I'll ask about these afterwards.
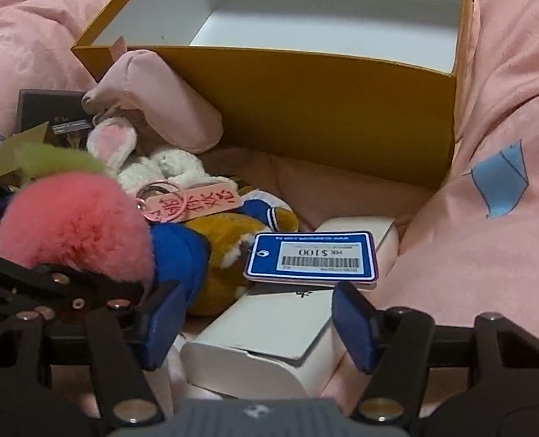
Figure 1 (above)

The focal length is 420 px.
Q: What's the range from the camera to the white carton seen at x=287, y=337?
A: 15.9 cm.
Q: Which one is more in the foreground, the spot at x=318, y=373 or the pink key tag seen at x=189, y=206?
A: The spot at x=318, y=373.
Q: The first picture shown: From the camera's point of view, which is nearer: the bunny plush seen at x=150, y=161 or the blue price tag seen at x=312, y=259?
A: The blue price tag.
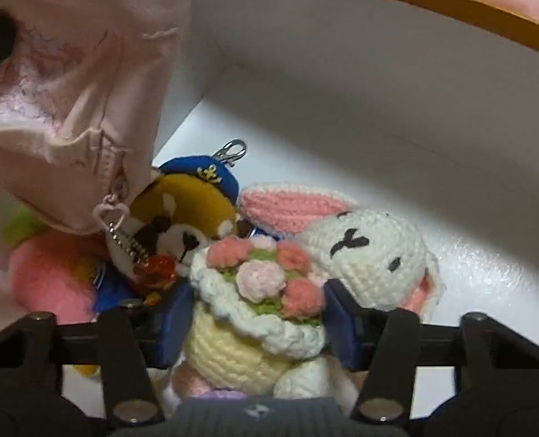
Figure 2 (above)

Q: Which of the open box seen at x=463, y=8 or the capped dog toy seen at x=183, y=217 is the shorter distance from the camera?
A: The open box.
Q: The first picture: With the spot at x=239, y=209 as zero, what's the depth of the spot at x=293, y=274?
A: -5.8 cm.
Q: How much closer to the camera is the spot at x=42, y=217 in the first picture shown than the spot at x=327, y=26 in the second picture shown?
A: 3.7 cm.
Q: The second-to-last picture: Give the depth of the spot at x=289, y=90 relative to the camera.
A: 24.8 cm.
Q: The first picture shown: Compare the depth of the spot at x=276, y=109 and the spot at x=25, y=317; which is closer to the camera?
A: The spot at x=25, y=317.
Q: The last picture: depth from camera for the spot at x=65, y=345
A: 8.4 cm.
